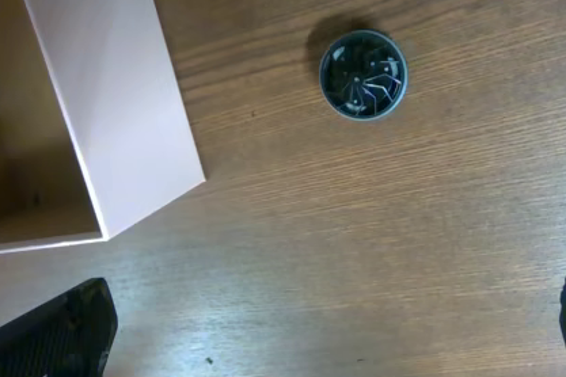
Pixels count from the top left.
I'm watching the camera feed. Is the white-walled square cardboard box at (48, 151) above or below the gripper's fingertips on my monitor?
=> Above.
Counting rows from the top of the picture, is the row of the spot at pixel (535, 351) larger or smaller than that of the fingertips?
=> Larger.
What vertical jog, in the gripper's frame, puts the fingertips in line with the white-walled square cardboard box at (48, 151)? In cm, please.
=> Down: 8.7 cm.
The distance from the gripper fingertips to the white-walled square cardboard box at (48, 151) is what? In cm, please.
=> 35.3 cm.
